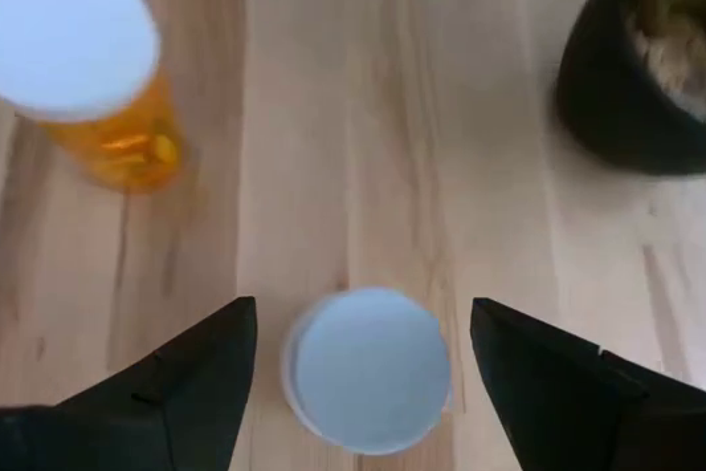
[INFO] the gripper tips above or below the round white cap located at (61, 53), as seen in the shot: below
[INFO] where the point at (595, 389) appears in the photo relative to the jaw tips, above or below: below
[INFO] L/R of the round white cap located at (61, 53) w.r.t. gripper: left
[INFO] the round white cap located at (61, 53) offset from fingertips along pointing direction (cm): 2.2
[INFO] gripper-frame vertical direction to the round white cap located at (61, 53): up
